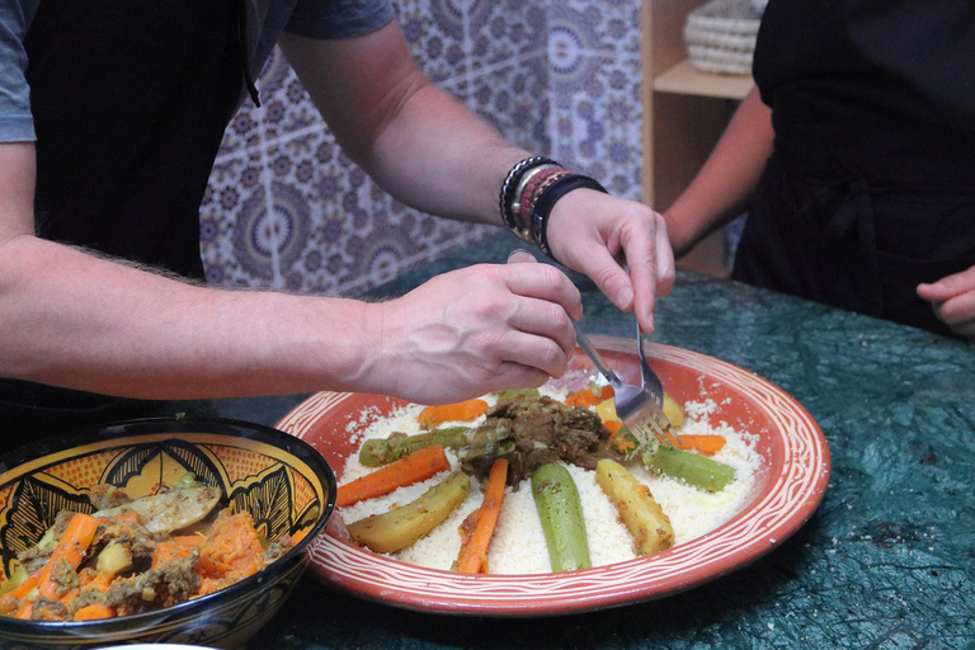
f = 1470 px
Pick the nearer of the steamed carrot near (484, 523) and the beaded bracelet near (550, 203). I'd say the steamed carrot.
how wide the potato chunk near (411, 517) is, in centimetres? 2.4 centimetres
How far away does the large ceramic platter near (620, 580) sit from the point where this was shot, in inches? I'd say 36.6 inches.
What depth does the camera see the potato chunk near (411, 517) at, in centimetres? About 104.0 centimetres from the camera.
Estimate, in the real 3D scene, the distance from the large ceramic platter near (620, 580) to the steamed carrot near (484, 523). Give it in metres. It comes to 0.138 metres.
